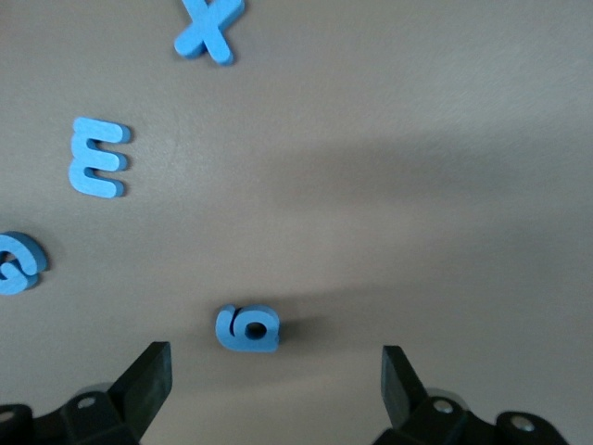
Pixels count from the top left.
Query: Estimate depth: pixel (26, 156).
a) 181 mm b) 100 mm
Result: a
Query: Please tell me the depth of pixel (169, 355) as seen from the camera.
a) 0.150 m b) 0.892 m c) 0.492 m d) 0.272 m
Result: a
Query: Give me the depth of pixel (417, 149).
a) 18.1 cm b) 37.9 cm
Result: a
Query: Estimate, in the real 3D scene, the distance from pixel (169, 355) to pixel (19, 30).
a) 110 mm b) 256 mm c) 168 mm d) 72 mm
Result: c
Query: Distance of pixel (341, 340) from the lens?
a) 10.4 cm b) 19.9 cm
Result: b
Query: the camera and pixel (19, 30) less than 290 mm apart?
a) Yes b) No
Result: a
